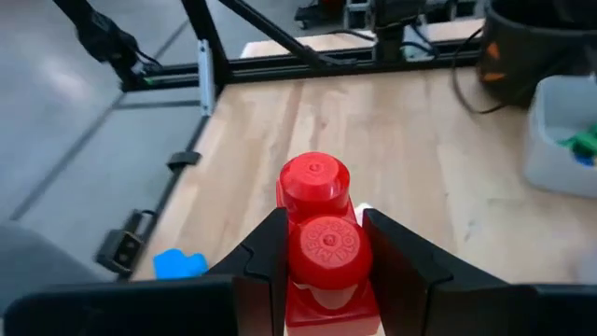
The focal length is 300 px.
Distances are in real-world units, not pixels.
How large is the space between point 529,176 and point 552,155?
54 millimetres

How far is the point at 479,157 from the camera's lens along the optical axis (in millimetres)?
437

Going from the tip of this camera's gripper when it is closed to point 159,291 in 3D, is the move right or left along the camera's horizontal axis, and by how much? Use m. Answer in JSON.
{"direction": "left", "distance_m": 0.027}

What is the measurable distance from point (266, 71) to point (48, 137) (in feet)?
8.025

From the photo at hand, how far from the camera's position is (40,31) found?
363.7 centimetres

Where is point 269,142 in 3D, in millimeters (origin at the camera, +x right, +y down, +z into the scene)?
(-54, -50, 539)

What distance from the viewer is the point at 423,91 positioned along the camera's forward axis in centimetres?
55.4

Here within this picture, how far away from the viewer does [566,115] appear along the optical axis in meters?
0.409

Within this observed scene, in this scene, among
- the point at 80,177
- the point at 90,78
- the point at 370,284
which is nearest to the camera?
the point at 370,284

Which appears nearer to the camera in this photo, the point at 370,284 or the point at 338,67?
the point at 370,284

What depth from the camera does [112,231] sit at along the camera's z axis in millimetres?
399

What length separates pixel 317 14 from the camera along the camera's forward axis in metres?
2.689

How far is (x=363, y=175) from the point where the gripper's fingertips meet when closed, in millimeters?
354

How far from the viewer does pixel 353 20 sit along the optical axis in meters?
2.118

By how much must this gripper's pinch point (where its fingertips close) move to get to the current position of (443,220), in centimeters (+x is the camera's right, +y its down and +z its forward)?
(17.3, 4.5, 27.5)

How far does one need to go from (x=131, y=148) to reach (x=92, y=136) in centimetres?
43.8

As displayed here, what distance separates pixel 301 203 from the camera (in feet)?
0.359

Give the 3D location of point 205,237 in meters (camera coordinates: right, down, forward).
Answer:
(-0.134, 0.095, 0.430)

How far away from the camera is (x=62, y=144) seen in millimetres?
2182

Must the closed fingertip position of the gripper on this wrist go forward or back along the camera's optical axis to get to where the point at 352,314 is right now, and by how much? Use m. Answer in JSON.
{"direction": "back", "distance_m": 0.018}

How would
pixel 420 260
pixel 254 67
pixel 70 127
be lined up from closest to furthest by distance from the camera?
pixel 420 260 → pixel 254 67 → pixel 70 127

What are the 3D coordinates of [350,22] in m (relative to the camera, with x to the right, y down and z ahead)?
(0.358, -1.044, 2.125)

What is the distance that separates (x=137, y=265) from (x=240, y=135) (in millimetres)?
272

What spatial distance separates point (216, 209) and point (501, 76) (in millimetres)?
479

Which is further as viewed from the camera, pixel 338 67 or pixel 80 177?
pixel 80 177

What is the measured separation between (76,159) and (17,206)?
41.5cm

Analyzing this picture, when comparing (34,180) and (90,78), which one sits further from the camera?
(90,78)
